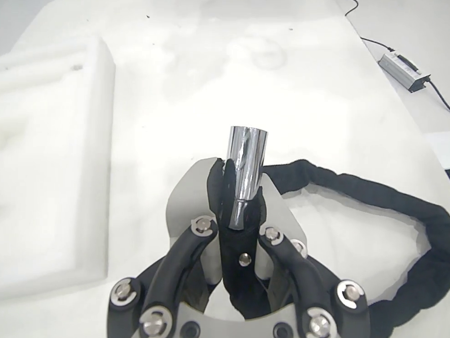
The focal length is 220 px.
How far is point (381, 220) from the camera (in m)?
0.20
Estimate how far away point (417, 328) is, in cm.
15.9
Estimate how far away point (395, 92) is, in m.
0.29
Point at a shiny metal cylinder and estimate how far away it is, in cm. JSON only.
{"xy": [246, 150], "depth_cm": 11.0}
